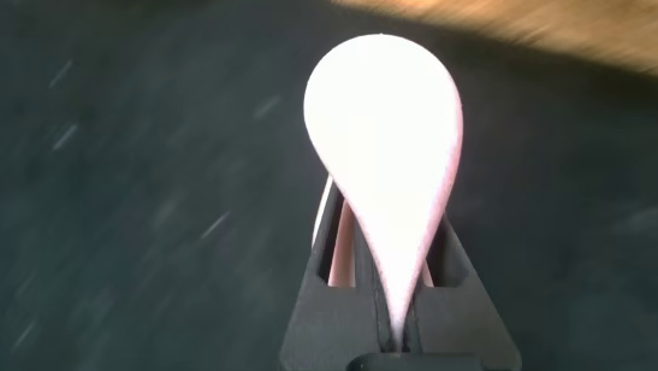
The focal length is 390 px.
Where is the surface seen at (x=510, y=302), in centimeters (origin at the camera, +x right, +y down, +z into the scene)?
(10.1, 6.5, 21.3)

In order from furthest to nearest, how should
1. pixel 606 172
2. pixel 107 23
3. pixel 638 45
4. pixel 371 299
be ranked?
pixel 107 23
pixel 606 172
pixel 638 45
pixel 371 299

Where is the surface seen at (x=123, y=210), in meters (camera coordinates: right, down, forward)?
(-0.117, 0.014, 0.228)

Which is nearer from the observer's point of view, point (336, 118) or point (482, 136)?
point (336, 118)

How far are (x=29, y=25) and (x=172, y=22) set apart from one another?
0.279 ft

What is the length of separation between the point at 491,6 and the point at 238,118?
146 mm

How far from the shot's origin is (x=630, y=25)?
0.174m

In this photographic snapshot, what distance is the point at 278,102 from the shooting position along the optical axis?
8.82 inches

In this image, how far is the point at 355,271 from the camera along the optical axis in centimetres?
9.4

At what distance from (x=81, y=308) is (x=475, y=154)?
24.0 centimetres

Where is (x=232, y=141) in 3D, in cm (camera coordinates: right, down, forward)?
(-5.4, -2.5, 22.5)

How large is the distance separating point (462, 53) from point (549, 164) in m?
0.079

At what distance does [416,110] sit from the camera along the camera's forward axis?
0.103 m

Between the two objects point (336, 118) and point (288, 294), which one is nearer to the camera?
point (336, 118)

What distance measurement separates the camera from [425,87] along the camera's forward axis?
10.4 cm

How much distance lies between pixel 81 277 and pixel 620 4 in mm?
305

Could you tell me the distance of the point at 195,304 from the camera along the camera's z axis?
0.224 m

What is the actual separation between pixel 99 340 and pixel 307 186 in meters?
0.147

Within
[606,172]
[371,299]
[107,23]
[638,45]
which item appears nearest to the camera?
[371,299]

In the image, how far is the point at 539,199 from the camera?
0.700 feet

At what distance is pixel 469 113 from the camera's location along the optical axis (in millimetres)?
217

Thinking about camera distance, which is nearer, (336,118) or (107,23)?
(336,118)

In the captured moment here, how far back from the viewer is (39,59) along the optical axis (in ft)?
0.765
